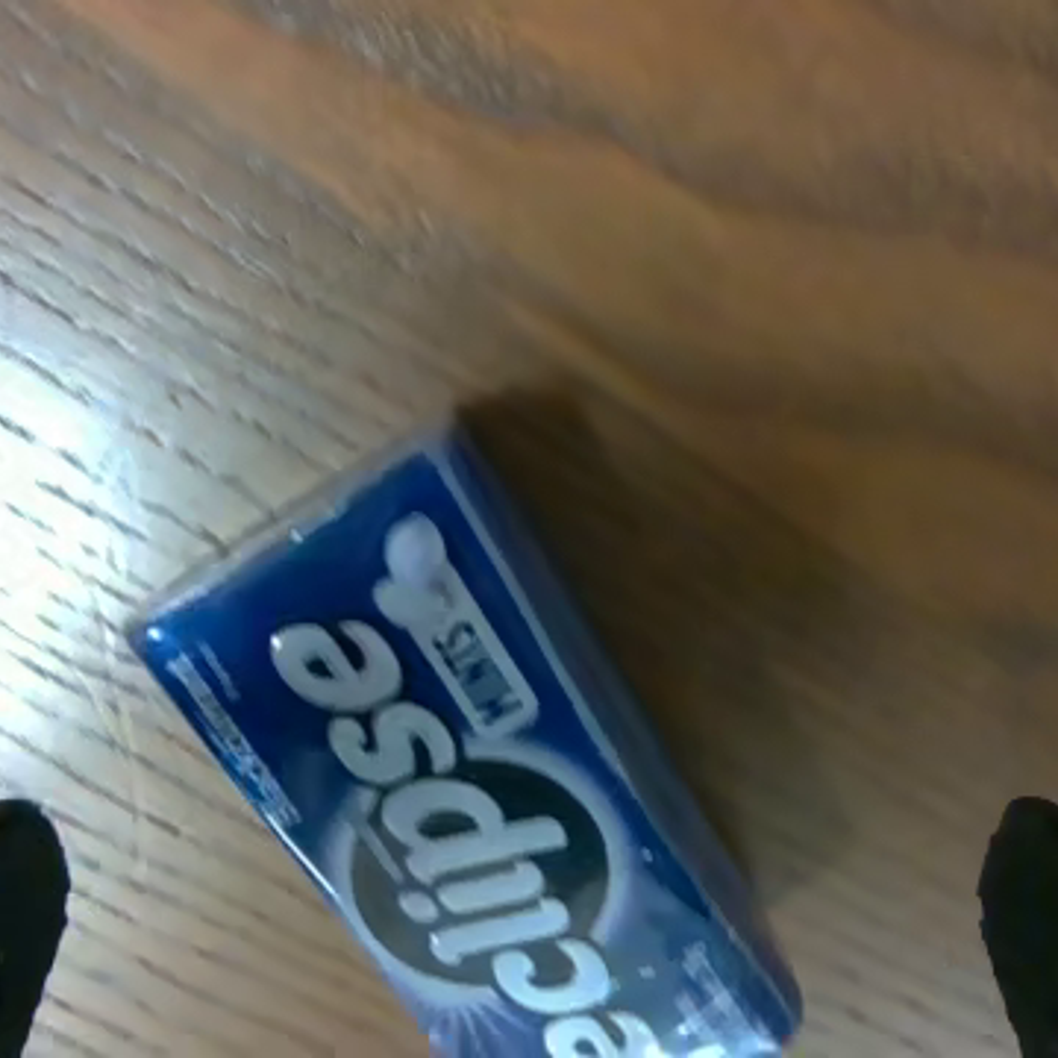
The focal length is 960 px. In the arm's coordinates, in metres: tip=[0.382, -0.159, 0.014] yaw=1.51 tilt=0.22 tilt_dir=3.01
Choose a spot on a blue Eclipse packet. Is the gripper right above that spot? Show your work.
Blue Eclipse packet: pixel (477, 794)
Going straight down, the gripper lands at: (512, 863)
Offset right in the image ≈ -0.003 m
Offset up in the image ≈ 0.008 m
Image right, in the arm's axes = (cos(yaw), sin(yaw)) = (cos(1.51), sin(1.51)) = (0.061, 0.998)
Image up, in the arm's axes = (-sin(yaw), cos(yaw)) = (-0.998, 0.061)
Move = offset right × image right + offset up × image up = -0.003 × (0.061, 0.998) + 0.008 × (-0.998, 0.061) = (-0.008, -0.003) m
Goal = tip + move = (0.382, -0.159) + (-0.008, -0.003) = (0.374, -0.162) m
Distance to move = √((-0.008)² + (-0.003)²) = 0.009 m
Lined up (within 0.02 m)? 0.009 < 0.02, so yes
